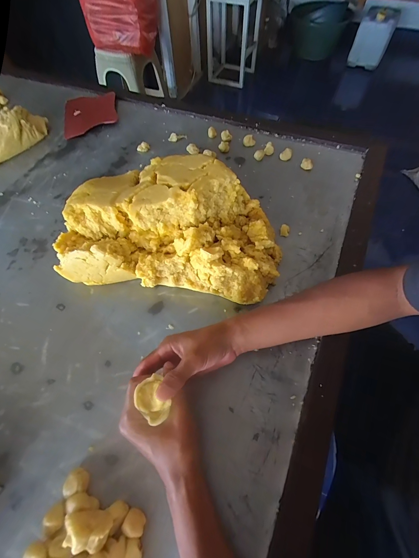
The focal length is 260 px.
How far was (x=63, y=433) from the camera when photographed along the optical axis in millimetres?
327

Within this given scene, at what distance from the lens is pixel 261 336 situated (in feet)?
1.074

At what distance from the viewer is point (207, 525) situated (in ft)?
0.802

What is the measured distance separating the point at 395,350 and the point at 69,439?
20.81 inches

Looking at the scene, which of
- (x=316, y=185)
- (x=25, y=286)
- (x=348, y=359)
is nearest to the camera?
(x=25, y=286)

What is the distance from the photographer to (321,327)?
13.21 inches

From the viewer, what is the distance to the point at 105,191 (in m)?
0.409

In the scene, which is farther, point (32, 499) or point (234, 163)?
point (234, 163)

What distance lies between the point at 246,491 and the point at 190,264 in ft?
0.951

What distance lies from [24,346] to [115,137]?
1.619ft

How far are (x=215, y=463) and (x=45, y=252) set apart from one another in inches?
16.90

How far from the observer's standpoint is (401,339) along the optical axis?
460 mm

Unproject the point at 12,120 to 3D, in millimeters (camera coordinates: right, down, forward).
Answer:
(-438, -352, 574)

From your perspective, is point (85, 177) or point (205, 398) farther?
point (85, 177)

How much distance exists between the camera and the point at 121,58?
1.443 m

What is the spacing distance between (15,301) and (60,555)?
1.075 feet

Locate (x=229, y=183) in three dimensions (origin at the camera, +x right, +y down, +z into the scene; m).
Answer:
(0.031, -0.145, 0.393)

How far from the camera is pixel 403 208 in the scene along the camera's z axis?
1378mm

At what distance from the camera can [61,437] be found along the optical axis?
325mm

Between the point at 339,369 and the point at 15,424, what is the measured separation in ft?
1.680

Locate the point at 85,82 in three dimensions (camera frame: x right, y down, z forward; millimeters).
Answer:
(-726, -1147, 1509)

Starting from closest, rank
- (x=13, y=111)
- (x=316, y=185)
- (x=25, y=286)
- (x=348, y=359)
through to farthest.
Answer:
(x=25, y=286) → (x=348, y=359) → (x=316, y=185) → (x=13, y=111)

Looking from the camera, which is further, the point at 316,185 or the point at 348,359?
the point at 316,185
